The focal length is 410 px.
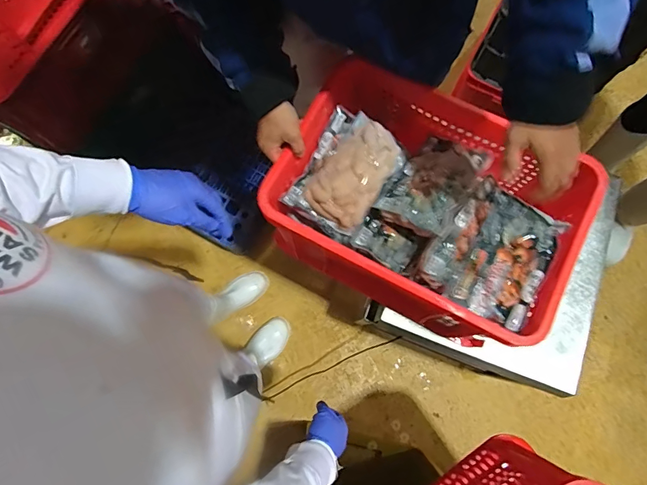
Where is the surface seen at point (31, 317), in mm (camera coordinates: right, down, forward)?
(-139, 36, 194)

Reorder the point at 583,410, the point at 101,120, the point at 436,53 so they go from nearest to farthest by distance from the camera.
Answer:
the point at 436,53 → the point at 101,120 → the point at 583,410

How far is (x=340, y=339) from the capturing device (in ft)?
4.38

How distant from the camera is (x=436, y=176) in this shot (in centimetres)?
76.0

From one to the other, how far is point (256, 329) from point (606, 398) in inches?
45.21

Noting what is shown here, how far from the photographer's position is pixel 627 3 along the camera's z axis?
0.42 metres

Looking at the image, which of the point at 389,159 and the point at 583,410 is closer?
the point at 389,159

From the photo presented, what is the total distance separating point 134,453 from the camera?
0.20 metres

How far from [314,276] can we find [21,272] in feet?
3.92

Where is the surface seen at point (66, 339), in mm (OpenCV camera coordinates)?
(-128, 49, 204)

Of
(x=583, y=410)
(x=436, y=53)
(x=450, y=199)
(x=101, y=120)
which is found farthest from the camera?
(x=583, y=410)

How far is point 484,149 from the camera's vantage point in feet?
2.52

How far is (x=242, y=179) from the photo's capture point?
4.210 feet

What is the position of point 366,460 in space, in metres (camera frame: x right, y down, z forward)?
(0.135, 0.677, 1.265)

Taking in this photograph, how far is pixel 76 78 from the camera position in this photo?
0.98 metres

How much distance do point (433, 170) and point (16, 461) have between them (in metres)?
0.73

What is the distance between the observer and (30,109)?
940 millimetres

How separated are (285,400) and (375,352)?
0.33 m

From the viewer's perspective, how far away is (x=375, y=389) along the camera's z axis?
1.32 m

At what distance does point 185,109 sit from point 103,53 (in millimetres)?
328

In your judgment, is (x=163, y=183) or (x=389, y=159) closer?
(x=163, y=183)

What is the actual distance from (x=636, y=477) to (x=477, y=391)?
0.54m

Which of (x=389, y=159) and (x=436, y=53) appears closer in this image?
(x=436, y=53)
